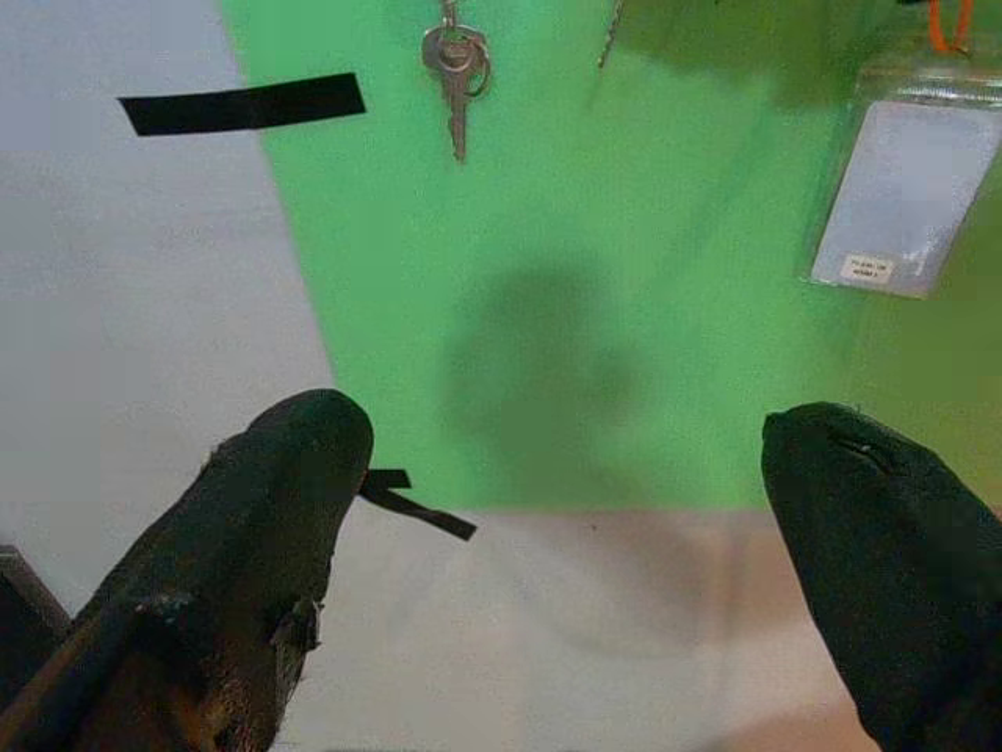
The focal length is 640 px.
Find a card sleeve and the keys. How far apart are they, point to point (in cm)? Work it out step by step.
Card sleeve: pixel (905, 190), depth ≈ 26.2 cm
Keys: pixel (456, 66), depth ≈ 25.4 cm
Difference across the image ≈ 19.1 cm
Depth difference = 26.2 − 25.4 = 0.8 cm
Distance = √(difference across the image² + depth difference²) = √(19.1² + 0.8²) = 19.1 cm
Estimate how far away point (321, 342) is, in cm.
34.0
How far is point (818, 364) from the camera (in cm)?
32.2
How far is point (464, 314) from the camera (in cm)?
32.4
